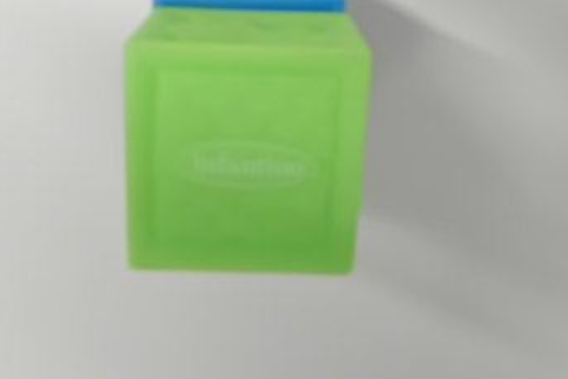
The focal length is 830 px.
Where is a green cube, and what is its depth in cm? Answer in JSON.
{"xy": [246, 84], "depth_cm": 18.2}
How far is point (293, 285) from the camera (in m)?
0.313
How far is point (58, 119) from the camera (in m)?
0.295
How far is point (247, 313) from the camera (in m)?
0.317
